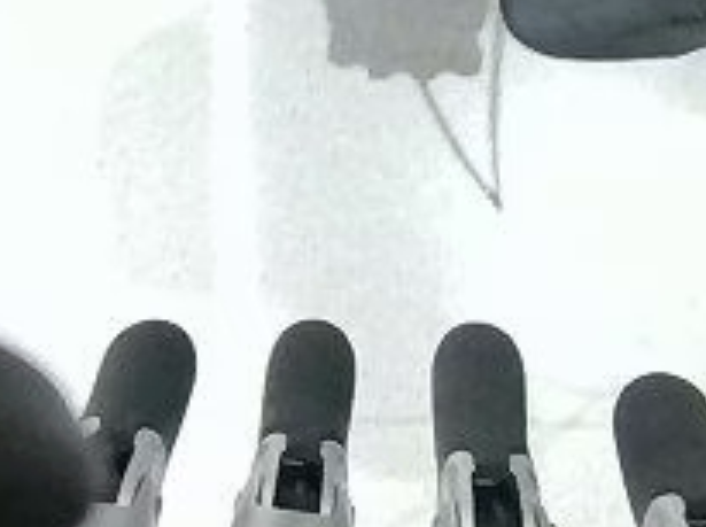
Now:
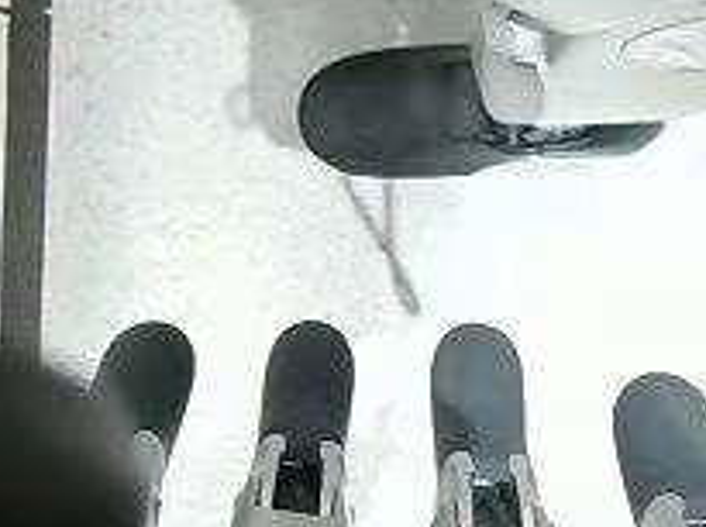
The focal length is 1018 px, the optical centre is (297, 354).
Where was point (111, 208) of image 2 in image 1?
out of view
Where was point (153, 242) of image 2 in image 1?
out of view
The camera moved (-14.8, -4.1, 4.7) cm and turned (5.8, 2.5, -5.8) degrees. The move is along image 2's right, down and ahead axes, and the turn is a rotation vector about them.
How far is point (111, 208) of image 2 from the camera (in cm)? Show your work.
Match in image 1: out of view, so can't triangulate
Depth by eye: about 58.8 cm
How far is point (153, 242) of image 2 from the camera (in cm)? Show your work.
Match in image 1: out of view, so can't triangulate
Depth by eye: about 58.8 cm
